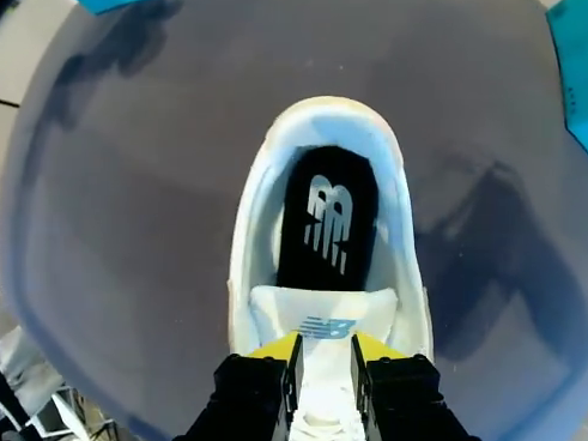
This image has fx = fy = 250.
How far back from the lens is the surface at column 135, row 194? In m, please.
0.212m

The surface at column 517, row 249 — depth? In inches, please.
7.1in

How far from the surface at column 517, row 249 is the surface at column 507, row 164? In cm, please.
8.9cm

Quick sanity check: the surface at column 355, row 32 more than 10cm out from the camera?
Yes

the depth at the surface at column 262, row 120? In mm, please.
199mm

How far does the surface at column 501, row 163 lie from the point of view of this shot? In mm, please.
180mm

